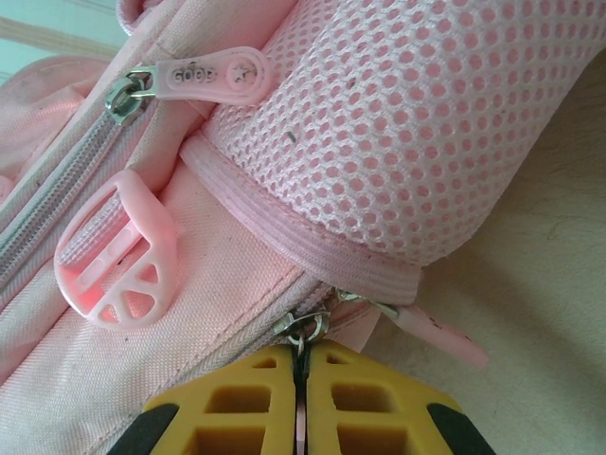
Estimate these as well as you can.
1. Tell me if pixel 351,435 is farther away than pixel 270,293. Yes or no?
no
2. Tell me if pixel 288,337 is farther away than pixel 188,399. Yes or no?
yes
3. Tell me if pixel 44,227 is farther away than pixel 236,335. Yes or no?
yes
